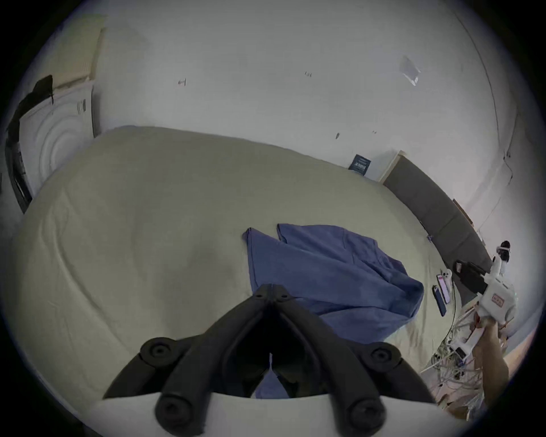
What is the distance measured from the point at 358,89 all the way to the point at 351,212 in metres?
0.804

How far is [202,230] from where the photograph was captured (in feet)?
0.985

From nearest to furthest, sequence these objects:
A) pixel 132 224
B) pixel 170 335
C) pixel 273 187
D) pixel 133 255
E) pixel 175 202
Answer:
pixel 170 335 → pixel 133 255 → pixel 132 224 → pixel 175 202 → pixel 273 187

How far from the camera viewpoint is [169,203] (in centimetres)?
31.4

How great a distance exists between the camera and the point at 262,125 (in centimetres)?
80.8

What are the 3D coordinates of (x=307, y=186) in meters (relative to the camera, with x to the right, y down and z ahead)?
(0.127, -0.124, 0.587)

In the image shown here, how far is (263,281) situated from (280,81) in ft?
2.987

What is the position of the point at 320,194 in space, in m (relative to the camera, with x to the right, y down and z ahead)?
(0.170, -0.090, 0.571)

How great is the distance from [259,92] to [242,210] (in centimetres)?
70.8

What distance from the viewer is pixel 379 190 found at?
920 millimetres

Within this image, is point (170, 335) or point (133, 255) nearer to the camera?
point (170, 335)

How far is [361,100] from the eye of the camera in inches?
28.91

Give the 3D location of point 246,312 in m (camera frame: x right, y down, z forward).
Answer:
(-0.014, 0.050, 0.076)

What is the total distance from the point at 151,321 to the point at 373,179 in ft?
5.085

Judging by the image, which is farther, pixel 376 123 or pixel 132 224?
pixel 376 123

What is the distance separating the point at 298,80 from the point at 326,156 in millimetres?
531

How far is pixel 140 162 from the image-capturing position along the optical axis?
14.86 inches

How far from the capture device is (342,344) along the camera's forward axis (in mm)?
49

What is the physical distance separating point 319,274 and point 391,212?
70.2 cm

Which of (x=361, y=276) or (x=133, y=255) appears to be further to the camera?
(x=361, y=276)

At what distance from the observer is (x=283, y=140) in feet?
2.941

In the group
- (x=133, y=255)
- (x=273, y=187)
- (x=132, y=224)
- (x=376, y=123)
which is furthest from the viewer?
(x=376, y=123)

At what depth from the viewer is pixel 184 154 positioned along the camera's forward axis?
1.606 feet
